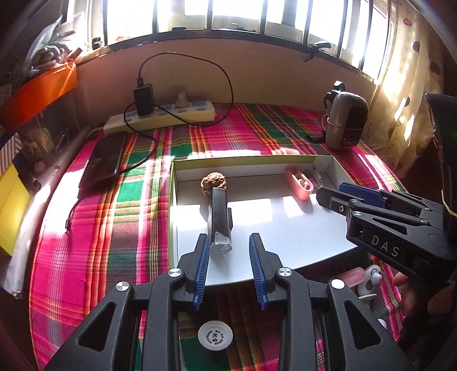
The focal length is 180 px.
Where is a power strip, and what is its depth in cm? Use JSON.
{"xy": [160, 117], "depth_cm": 32.6}
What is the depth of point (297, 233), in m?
0.190
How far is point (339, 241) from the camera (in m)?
0.183
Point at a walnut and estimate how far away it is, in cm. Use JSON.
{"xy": [213, 183], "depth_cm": 19.5}
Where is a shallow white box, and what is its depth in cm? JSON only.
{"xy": [280, 240], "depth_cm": 18.2}
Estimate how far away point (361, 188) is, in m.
0.143
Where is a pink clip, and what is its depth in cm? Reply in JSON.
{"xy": [298, 183], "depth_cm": 21.9}
